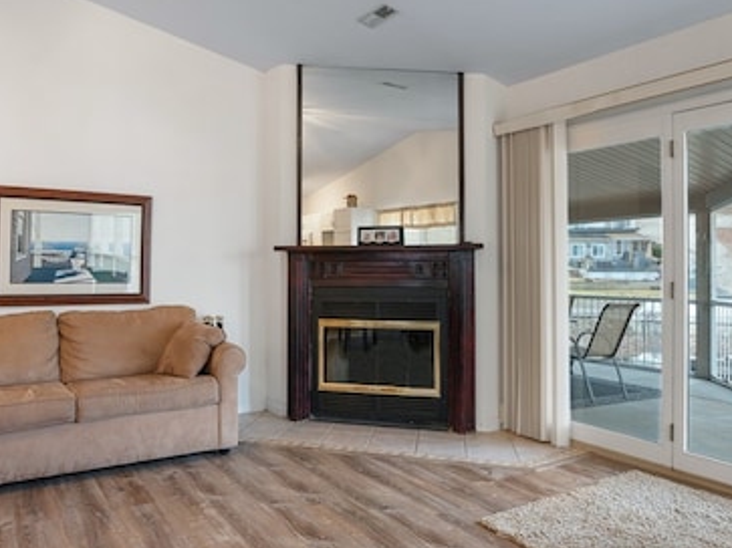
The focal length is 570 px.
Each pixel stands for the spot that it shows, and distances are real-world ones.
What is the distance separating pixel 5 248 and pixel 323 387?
235 centimetres

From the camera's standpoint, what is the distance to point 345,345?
13.9ft

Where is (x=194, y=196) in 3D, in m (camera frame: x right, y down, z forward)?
(-1.29, -0.58, 4.14)

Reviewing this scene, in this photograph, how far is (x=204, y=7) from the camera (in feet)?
11.9

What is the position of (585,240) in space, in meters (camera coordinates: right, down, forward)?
(1.35, -0.21, 3.86)

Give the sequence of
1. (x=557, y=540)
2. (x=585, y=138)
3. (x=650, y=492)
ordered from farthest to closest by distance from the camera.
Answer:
(x=585, y=138)
(x=650, y=492)
(x=557, y=540)

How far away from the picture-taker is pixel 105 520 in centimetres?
241

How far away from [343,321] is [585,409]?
167cm

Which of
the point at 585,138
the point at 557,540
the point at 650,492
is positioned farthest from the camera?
the point at 585,138

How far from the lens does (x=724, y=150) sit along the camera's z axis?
3284mm

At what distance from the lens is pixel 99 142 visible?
373 centimetres

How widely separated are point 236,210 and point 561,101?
2.36m

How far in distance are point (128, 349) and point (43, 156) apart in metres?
1.39

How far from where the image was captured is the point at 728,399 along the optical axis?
331cm

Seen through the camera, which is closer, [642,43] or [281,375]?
[642,43]

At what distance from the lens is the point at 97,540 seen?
7.27 feet

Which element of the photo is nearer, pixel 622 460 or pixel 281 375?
pixel 622 460

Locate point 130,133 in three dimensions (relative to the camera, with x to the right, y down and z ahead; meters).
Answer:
(-1.67, -0.99, 3.86)

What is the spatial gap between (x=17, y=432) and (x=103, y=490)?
526 mm

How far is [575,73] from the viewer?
3.91 meters

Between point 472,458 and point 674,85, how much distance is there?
229cm

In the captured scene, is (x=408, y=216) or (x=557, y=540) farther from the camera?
(x=408, y=216)

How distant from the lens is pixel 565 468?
11.2 feet
